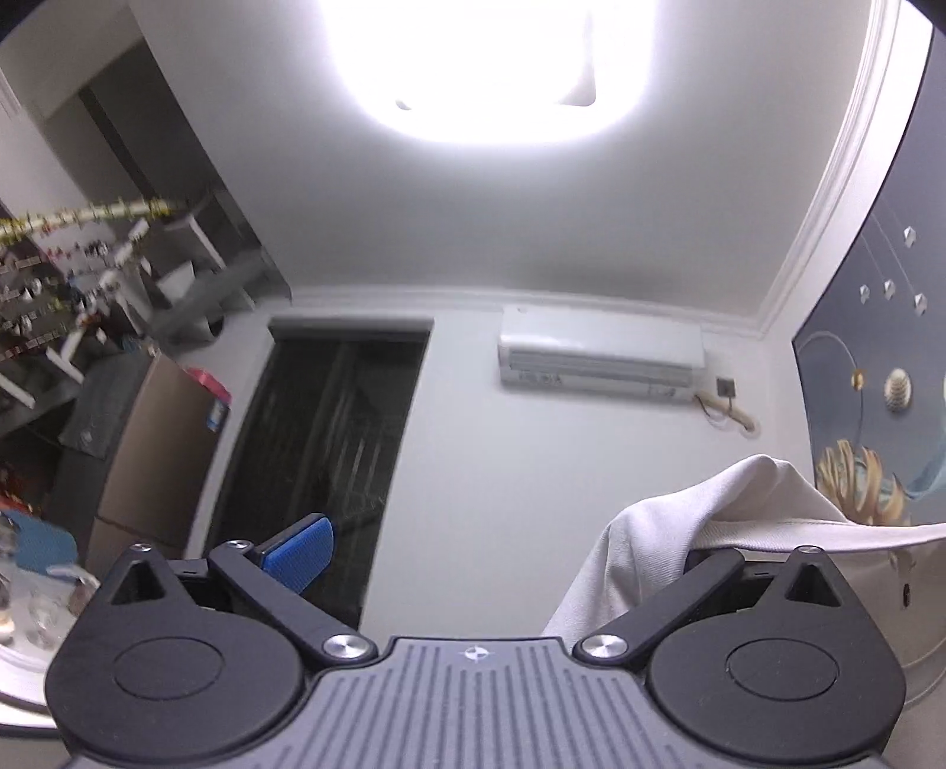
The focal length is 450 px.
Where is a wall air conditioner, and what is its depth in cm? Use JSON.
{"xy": [645, 356], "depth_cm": 157.6}
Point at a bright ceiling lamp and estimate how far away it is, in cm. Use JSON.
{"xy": [441, 70], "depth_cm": 97.9}
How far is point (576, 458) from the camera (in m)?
1.652
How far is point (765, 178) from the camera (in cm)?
107.0
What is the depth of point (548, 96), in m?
1.013
